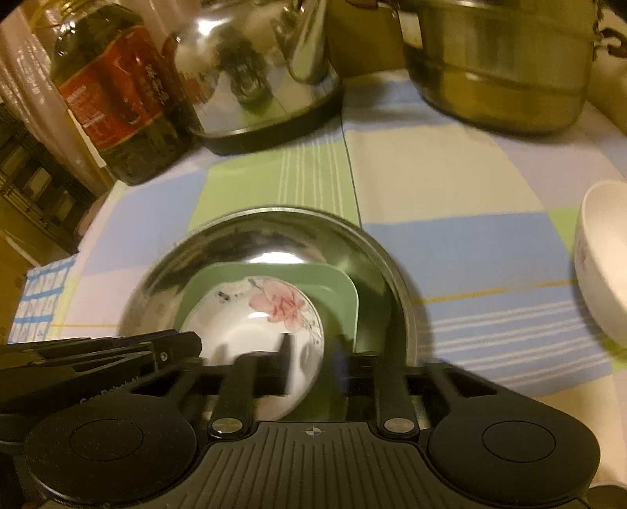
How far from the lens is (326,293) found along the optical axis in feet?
0.655

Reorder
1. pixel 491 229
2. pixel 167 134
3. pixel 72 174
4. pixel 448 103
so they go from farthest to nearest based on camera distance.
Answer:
pixel 72 174
pixel 167 134
pixel 448 103
pixel 491 229

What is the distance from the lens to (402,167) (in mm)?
259

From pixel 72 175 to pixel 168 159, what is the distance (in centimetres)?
193.3

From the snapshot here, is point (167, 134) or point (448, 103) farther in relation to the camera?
point (167, 134)

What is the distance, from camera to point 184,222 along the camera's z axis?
0.968 feet

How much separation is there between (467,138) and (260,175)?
9.16 inches

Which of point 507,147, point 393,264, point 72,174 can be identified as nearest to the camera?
point 393,264

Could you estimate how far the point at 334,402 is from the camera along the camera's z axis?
14.6 centimetres

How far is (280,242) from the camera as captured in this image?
0.217 m

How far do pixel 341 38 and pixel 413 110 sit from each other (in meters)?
0.191

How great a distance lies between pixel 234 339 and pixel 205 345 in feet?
0.072

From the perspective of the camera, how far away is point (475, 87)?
8.72 inches

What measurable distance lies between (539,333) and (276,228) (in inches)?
7.96

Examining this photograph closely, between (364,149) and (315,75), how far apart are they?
106 millimetres

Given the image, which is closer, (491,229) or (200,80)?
(491,229)

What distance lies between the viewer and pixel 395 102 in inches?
13.08

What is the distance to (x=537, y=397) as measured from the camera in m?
0.125

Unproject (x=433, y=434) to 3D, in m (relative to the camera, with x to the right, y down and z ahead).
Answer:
(0.026, 0.035, 0.052)

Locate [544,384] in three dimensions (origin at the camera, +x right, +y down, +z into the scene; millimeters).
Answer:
(143, 70, 127)

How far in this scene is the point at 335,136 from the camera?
1.037 ft

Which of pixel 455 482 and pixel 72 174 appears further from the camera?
pixel 72 174

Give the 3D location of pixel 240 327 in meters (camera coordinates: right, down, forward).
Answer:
(-0.051, 0.040, 0.200)
